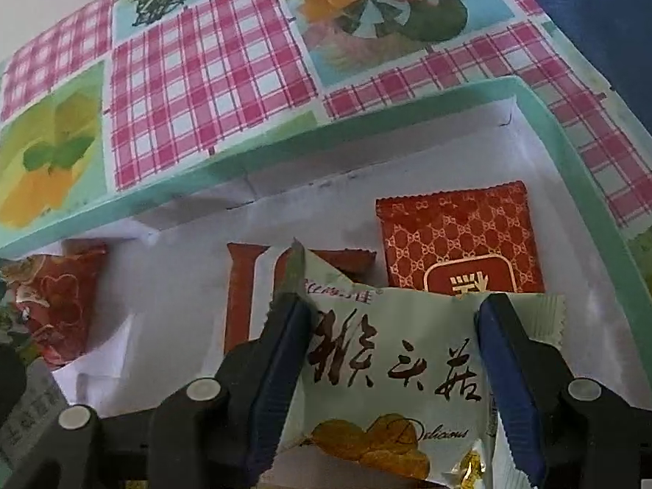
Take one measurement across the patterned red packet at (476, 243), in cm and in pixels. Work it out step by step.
True size ≈ 5.8 cm
Endpoints: (384, 255), (534, 236)
Size in the image = sqrt((534 - 384)^2 + (255 - 236)^2) = 151 px
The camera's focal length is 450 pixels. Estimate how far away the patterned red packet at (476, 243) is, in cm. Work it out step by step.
Distance = focal length * true size / size in the image = 450 * 5.8 / 151 = 17.3 cm
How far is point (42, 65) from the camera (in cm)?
27.6
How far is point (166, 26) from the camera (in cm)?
27.0
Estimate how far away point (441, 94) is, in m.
0.180
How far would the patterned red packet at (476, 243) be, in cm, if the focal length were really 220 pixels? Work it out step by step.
Distance = focal length * true size / size in the image = 220 * 5.8 / 151 = 8.5 cm
